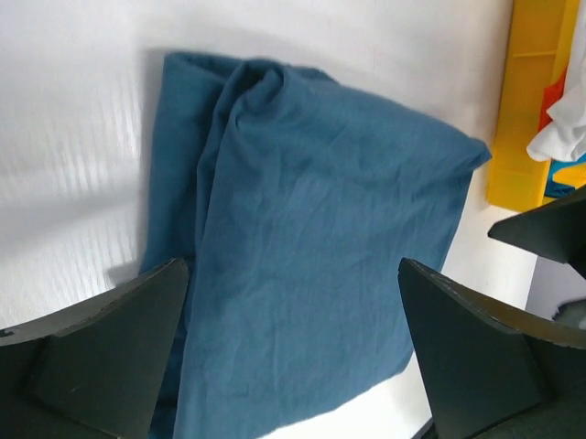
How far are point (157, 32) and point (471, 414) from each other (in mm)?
188

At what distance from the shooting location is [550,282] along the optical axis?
28.04 inches

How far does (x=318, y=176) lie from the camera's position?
204mm

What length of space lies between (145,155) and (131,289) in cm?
8.8

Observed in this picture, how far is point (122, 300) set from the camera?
0.10 metres

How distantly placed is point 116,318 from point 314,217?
14.0 cm

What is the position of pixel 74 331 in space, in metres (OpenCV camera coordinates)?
(-0.047, 0.023, 0.076)

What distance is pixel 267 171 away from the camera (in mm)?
176

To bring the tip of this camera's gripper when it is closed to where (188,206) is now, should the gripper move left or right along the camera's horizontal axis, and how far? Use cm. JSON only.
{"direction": "left", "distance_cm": 5.3}

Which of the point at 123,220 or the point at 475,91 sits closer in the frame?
the point at 123,220

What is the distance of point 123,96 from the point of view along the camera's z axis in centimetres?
16.1

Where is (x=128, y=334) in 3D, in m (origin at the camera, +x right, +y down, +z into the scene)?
(-0.046, 0.030, 0.099)

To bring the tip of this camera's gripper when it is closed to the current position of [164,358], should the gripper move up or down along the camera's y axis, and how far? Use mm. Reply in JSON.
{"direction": "down", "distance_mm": 30}

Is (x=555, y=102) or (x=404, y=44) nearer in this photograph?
(x=404, y=44)

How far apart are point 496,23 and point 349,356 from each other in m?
0.34

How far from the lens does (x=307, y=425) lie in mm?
324

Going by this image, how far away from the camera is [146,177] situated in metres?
0.18

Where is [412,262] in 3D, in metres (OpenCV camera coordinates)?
(0.045, 0.014, 0.138)

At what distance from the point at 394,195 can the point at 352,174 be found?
0.181 ft

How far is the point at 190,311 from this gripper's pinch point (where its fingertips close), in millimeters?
62

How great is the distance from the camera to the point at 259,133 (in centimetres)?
16.9

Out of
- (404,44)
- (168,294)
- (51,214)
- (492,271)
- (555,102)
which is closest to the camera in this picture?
(168,294)

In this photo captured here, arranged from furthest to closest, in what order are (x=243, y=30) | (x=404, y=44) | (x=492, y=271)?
1. (x=492, y=271)
2. (x=404, y=44)
3. (x=243, y=30)

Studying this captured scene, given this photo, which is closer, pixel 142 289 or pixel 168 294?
pixel 142 289

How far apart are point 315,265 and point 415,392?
335 mm

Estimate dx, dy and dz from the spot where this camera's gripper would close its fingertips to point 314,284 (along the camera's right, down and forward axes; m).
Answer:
(0.014, 0.023, 0.093)

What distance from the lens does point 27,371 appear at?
0.205 feet
